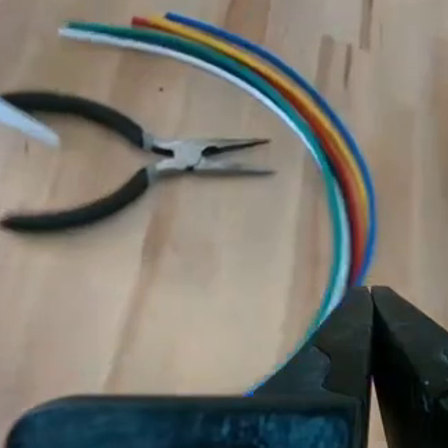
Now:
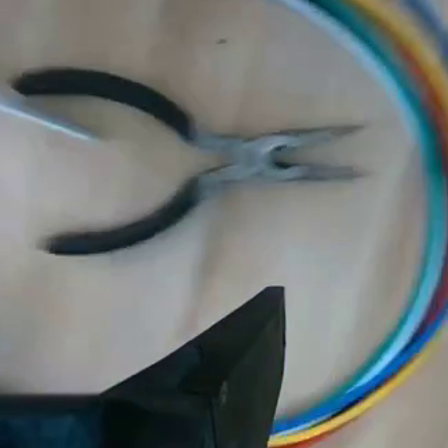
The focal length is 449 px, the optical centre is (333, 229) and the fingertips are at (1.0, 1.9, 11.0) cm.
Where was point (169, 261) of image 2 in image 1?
[120, 241]
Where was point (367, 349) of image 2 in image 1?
[307, 315]
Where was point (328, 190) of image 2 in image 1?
[247, 185]
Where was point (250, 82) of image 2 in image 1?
[183, 113]
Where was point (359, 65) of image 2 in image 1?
[259, 105]
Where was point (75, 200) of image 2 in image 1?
[36, 196]
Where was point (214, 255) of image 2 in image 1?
[159, 238]
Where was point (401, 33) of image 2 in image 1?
[285, 88]
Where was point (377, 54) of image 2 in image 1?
[271, 99]
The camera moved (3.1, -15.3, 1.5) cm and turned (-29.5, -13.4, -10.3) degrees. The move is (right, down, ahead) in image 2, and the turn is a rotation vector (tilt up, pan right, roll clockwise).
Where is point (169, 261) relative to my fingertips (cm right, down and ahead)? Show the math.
In image 1: (120, 241)
Lens distortion: small
Without the rotation = (120, 241) rotated by (29.5, 13.4, 10.3) degrees = (241, -33)
Parallax in y = -33 − 261 = -294 px
Pixels from centre = -33 − 229 = -262 px
Depth = (focal length × move down − pixels from centre × move ahead) ÷ parallax = (449 × (-15.3) − (-262) × 1.5) ÷ (-294) = (-6869.7 − (-393)) ÷ (-294) = -6476.7 ÷ (-294) = 22.0 cm
Right of the camera = (x − centre x) × depth ÷ focal length = (169 − 333) × 22.0 ÷ 449 = -8.0 cm
Down from the camera = (y − centre y) × depth ÷ focal length = (261 − 229) × 22.0 ÷ 449 = 1.6 cm
Offset = (right, down, depth) − fingertips = (-8.0, 1.6, 22.0) − (1.0, 1.9, 11.0) = (-9.0, -0.3, 11.0) cm
Is that point where the fingertips would close? no
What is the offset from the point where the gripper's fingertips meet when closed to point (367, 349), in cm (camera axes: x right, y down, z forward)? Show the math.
In image 1: (307, 315)
Lens distortion: small
Without the rotation = (307, 315) rotated by (29.5, 13.4, 10.3) degrees = (422, 81)
Parallax in y = 81 − 349 = -268 px
Pixels from centre = 81 − 229 = -148 px
Depth = (focal length × move down − pixels from centre × move ahead) ÷ parallax = (449 × (-15.3) − (-148) × 1.5) ÷ (-268) = (-6869.7 − (-222)) ÷ (-268) = -6647.7 ÷ (-268) = 24.8 cm
Right of the camera = (x − centre x) × depth ÷ focal length = (367 − 333) × 24.8 ÷ 449 = 1.9 cm
Down from the camera = (y − centre y) × depth ÷ focal length = (349 − 229) × 24.8 ÷ 449 = 6.6 cm
Offset = (right, down, depth) − fingertips = (1.9, 6.6, 24.8) − (1.0, 1.9, 11.0) = (0.9, 4.7, 13.8) cm
Is that point where the fingertips would close? no
